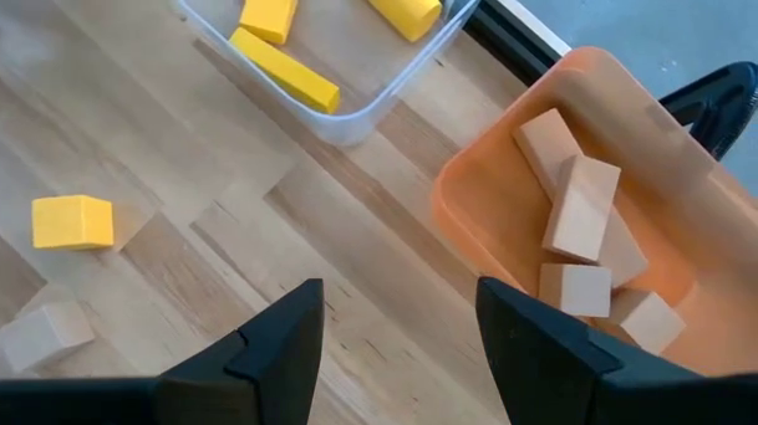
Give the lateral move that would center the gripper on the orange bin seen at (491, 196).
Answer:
right: 74 millimeters
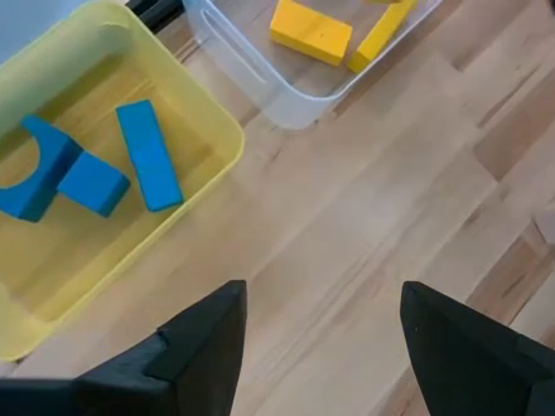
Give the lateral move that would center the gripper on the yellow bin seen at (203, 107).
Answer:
left: 69 millimeters
